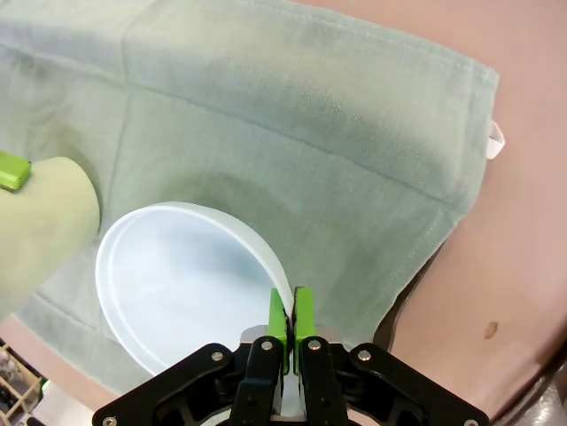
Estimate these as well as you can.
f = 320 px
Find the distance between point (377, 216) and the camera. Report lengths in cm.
I'd estimate 16.1 centimeters.
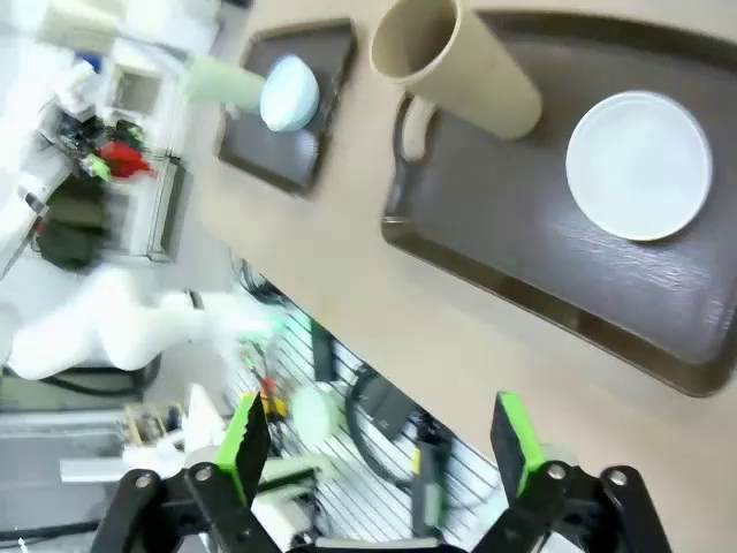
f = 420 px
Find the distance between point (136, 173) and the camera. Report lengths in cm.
I'd estimate 346.8 centimeters.
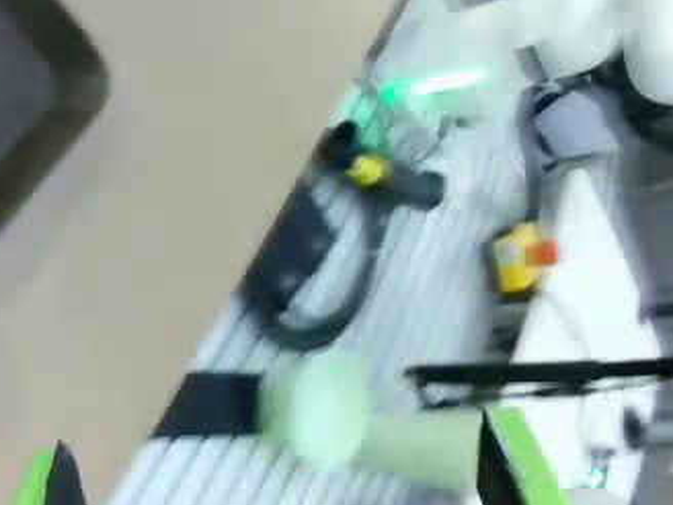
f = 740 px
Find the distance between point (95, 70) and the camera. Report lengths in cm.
I'd estimate 38.5 centimeters.
